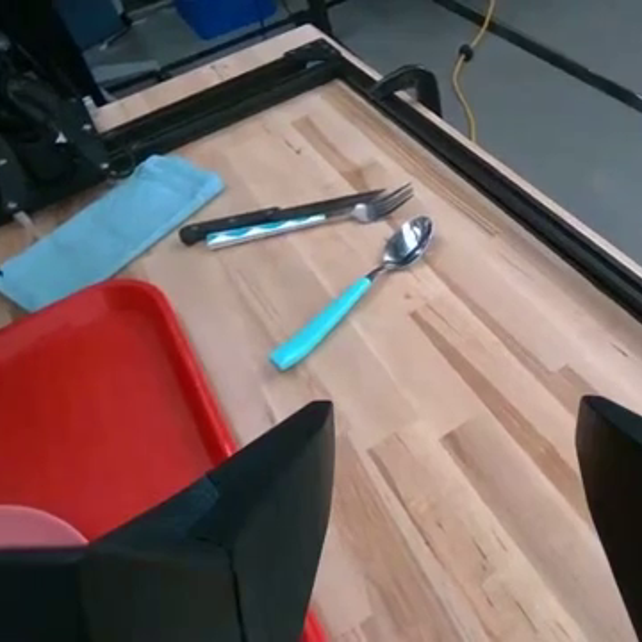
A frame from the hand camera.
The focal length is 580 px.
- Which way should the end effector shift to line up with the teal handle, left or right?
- left
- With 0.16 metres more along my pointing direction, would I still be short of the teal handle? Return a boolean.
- true
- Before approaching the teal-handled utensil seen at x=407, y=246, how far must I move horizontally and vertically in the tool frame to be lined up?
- 0.005 metres to the left, 0.066 metres down
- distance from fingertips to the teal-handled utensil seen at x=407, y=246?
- 0.423 metres
